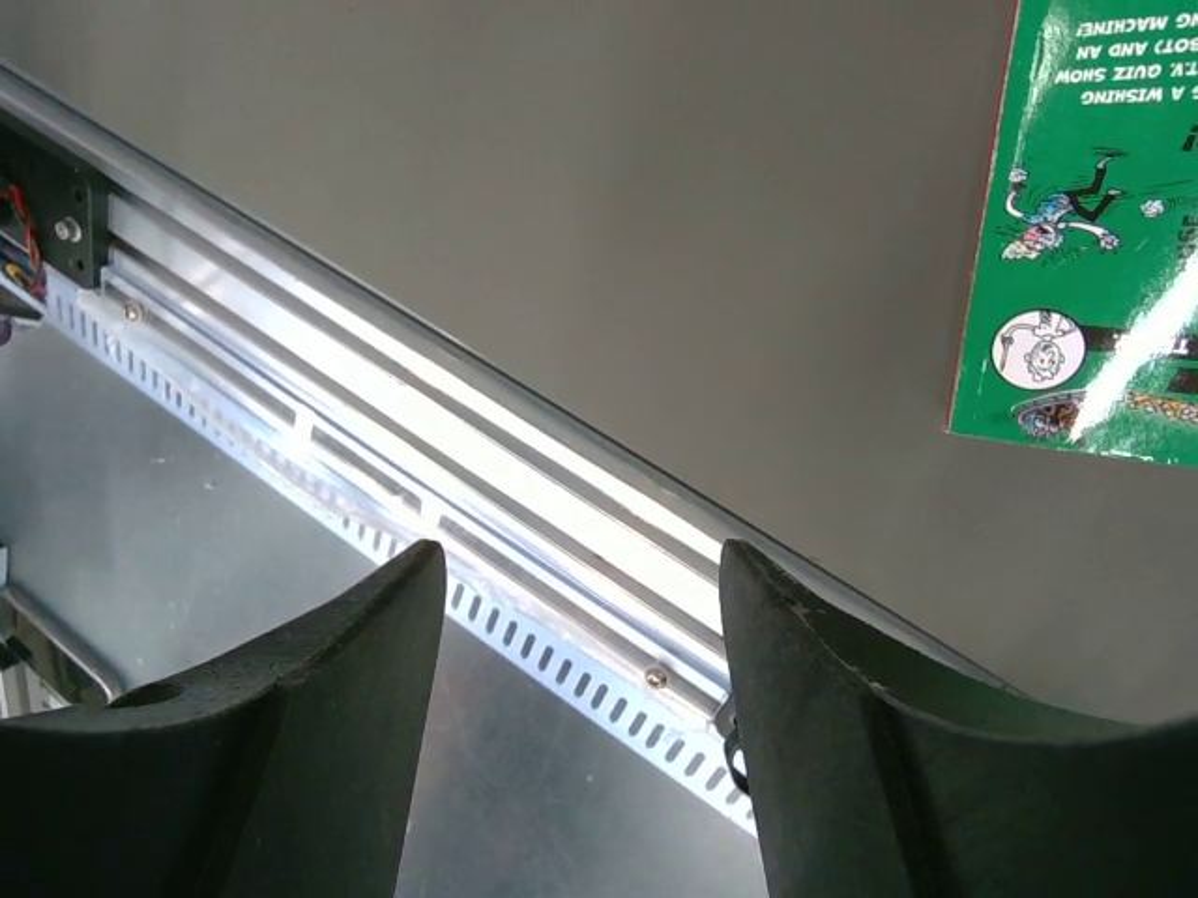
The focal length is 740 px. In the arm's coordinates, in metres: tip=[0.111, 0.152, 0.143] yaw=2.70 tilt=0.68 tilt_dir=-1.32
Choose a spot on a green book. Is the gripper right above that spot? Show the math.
Green book: pixel (1079, 347)
Spot straight below the gripper: (760, 389)
Gap right in the picture: about 0.091 m
Gap up in the picture: about 0.031 m
Picture right, in the arm's axes = (cos(yaw), sin(yaw)) = (cos(2.70), sin(2.70)) = (-0.904, 0.427)
Picture up, in the arm's axes = (-sin(yaw), cos(yaw)) = (-0.427, -0.904)
Move = gap right * picture right + gap up * picture up = 0.091 * (-0.904, 0.427) + 0.031 * (-0.427, -0.904) = (-0.096, 0.011) m
Target = tip + move = (0.111, 0.152) + (-0.096, 0.011) = (0.015, 0.163) m
Distance to move = sqrt((-0.096)^2 + 0.011^2) = 0.097 m
Lined up (within 0.02 m)? 0.097 >= 0.02, so no
